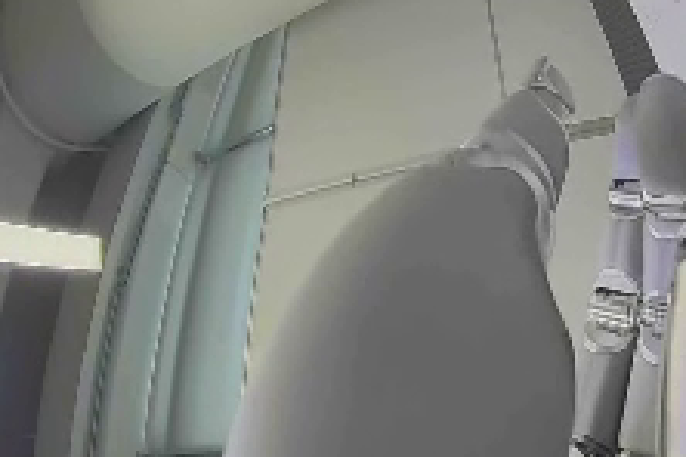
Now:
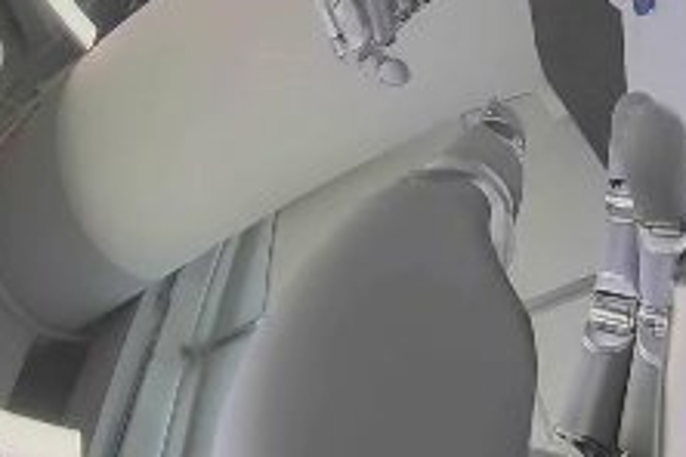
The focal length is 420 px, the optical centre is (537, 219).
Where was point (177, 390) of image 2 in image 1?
[189, 196]
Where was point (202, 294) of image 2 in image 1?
[214, 103]
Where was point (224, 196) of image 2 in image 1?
[237, 7]
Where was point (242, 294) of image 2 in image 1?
[254, 103]
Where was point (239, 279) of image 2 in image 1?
[250, 88]
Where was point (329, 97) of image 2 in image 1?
out of view
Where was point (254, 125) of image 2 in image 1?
out of view
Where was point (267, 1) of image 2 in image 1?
out of view
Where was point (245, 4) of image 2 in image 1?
out of view
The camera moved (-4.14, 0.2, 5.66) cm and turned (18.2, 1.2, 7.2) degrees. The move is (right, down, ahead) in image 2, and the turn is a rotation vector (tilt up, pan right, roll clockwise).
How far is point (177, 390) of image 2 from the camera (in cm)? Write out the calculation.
Same point in image 1: (189, 196)
Lens distortion: too large to triangulate
Depth by eye ≈ 153.5 cm
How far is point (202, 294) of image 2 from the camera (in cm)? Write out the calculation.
Same point in image 1: (214, 103)
Lens distortion: too large to triangulate
Depth by eye ≈ 182.7 cm
